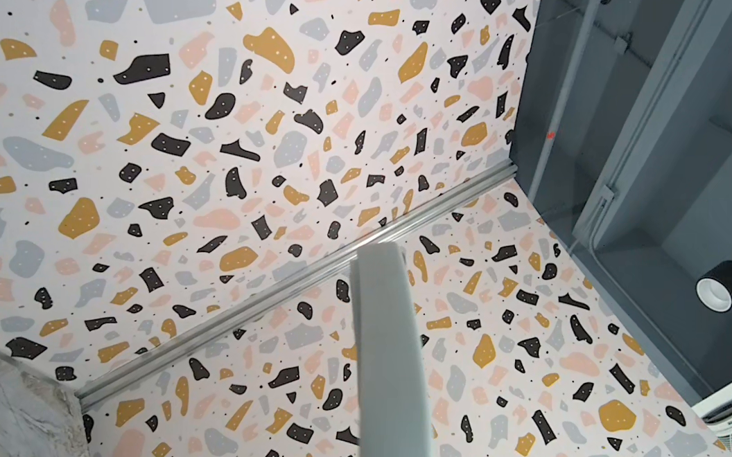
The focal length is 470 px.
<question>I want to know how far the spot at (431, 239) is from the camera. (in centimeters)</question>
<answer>97.8cm</answer>
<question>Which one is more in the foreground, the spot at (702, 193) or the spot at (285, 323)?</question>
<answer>The spot at (285, 323)</answer>
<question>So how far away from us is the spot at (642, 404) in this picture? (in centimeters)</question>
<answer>80.5cm</answer>
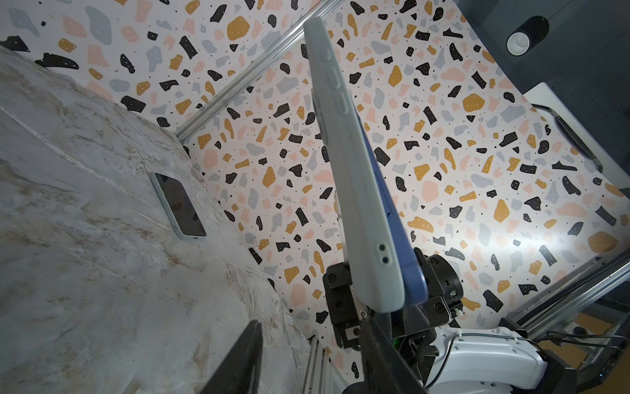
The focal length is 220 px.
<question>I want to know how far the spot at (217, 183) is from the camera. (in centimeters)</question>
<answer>72.6cm</answer>
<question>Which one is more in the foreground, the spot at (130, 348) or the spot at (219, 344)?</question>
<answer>The spot at (130, 348)</answer>
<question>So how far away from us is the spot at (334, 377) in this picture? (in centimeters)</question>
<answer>61.1cm</answer>
